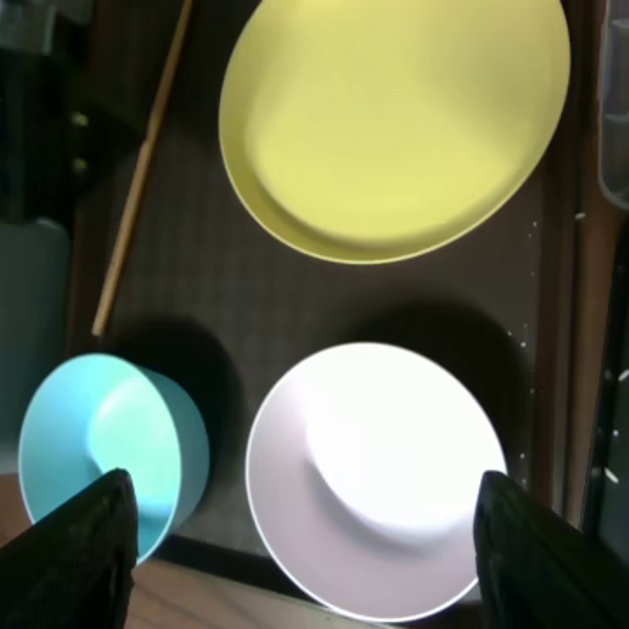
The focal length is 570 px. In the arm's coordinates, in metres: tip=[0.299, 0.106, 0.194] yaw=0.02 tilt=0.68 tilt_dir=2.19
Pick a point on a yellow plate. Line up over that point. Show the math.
Yellow plate: at (392, 105)
Spot straight below the gripper: (469, 431)
Gap right in the image ≈ -0.037 m
Gap up in the image ≈ 0.171 m
Image right, in the arm's axes = (cos(yaw), sin(yaw)) = (cos(0.02), sin(0.02)) = (1.000, 0.020)
Image up, in the arm's axes = (-sin(yaw), cos(yaw)) = (-0.020, 1.000)
Move = gap right × image right + gap up × image up = -0.037 × (1.000, 0.020) + 0.171 × (-0.020, 1.000) = (-0.040, 0.170) m
Target = tip + move = (0.299, 0.106) + (-0.040, 0.170) = (0.259, 0.276) m
Length of the move = √((-0.040)² + 0.170²) = 0.175 m
Lined up already (within 0.02 m)? 0.175 ≥ 0.02, so no
